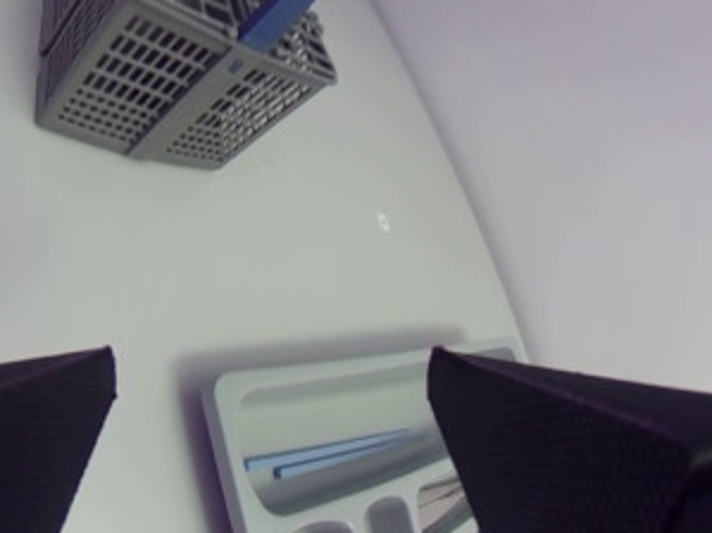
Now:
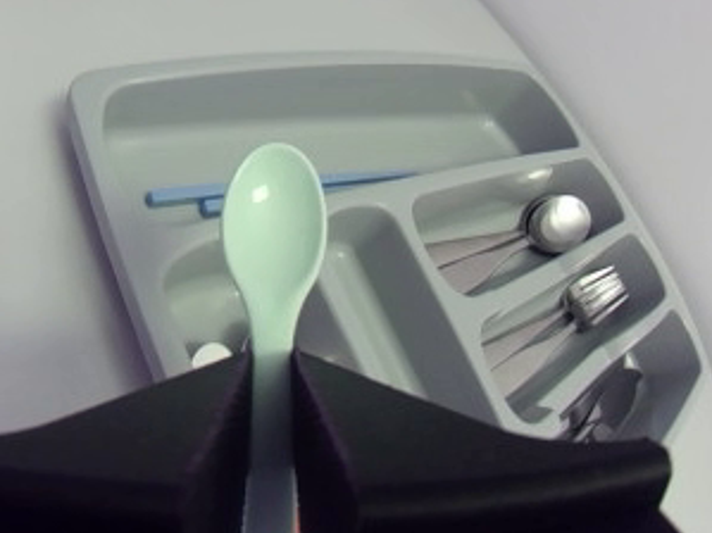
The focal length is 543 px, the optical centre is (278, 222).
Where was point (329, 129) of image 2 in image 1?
[362, 395]
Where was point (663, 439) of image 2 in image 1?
out of view
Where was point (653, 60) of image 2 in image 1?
[611, 324]
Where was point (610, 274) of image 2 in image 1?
hidden
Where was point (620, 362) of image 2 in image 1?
out of view
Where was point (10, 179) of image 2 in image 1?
[147, 440]
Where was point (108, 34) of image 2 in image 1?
[217, 287]
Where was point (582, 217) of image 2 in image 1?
hidden
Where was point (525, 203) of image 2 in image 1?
hidden
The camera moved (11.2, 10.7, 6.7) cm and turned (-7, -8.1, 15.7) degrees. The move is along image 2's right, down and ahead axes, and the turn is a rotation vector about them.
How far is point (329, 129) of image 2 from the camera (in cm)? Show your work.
In image 1: (362, 395)
Lens distortion: too large to triangulate
Estimated depth ≈ 31.4 cm
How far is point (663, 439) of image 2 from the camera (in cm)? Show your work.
In image 1: out of view, so can't triangulate
Estimated depth ≈ 23.5 cm
